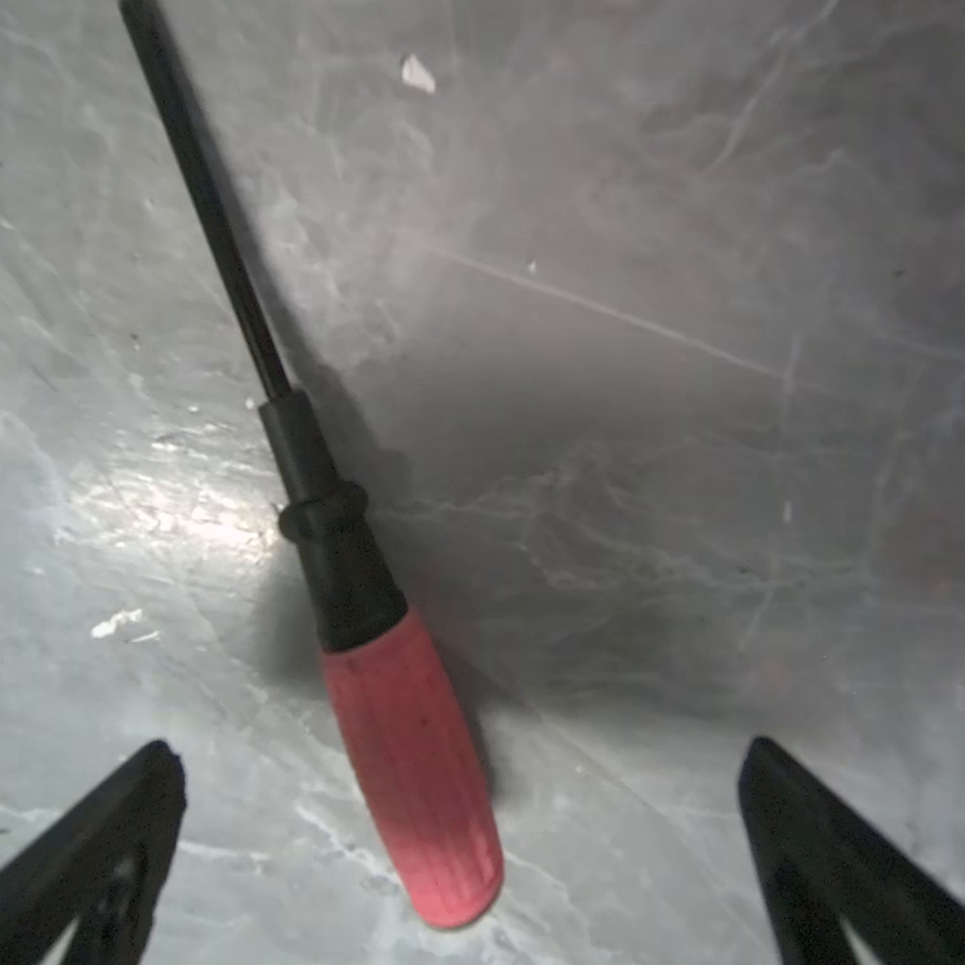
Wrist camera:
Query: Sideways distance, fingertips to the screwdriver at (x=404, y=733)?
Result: 0.5 cm left
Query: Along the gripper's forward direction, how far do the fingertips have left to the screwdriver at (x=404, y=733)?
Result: 0.5 cm
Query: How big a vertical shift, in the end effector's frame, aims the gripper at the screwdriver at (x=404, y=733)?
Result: 0.3 cm up
